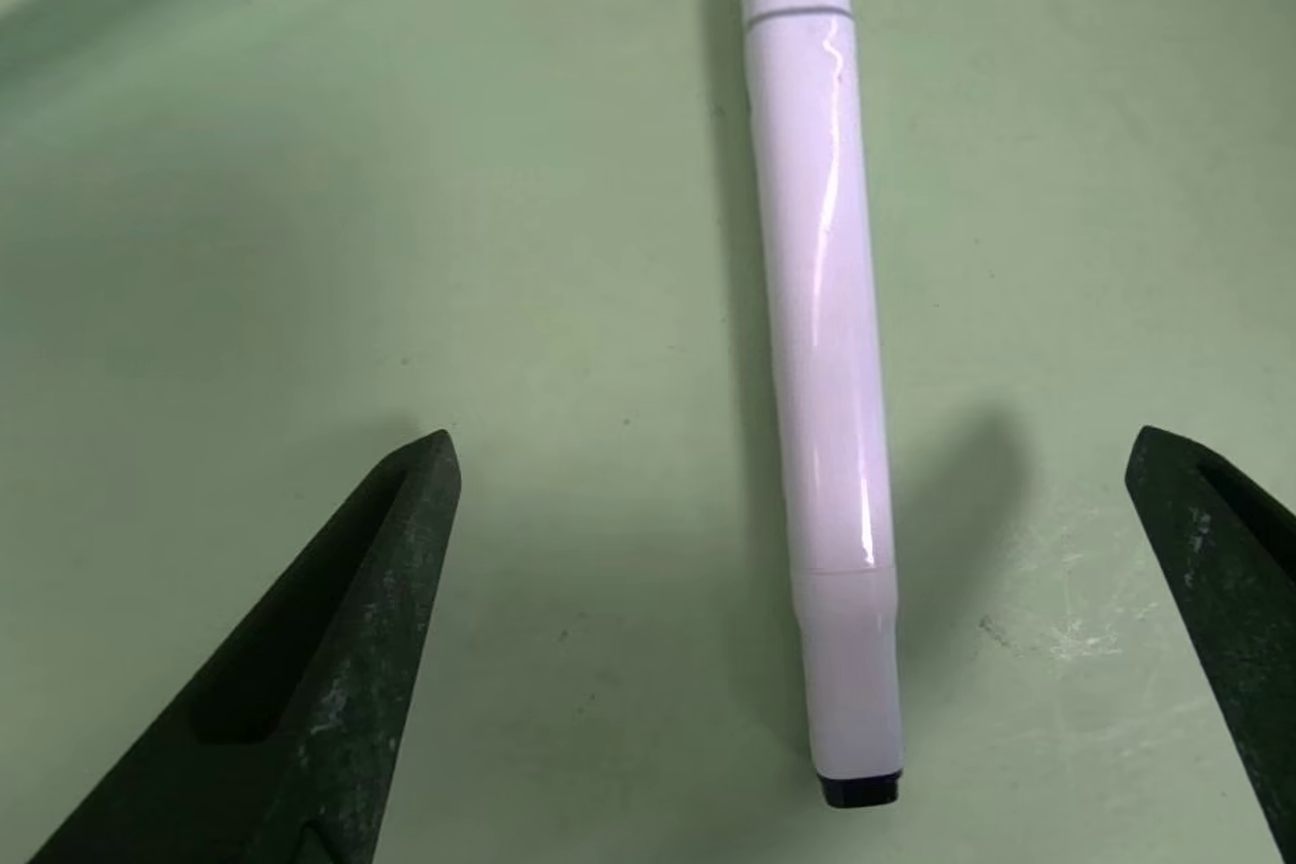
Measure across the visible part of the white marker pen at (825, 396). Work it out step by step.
Real size ≈ 1.5 cm
Edge pixels: (777, 400), (882, 392)
Size in the image = √((882 - 777)² + (400 - 392)²) = 105 px
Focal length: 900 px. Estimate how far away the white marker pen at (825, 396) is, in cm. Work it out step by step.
Distance = focal length × real size / size in the image = 900 × 1.5 / 105 = 12.9 cm
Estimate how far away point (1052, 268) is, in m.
0.15
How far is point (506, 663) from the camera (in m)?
0.14
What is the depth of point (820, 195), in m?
0.13
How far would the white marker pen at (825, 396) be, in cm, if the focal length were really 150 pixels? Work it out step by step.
Distance = focal length × real size / size in the image = 150 × 1.5 / 105 = 2.1 cm
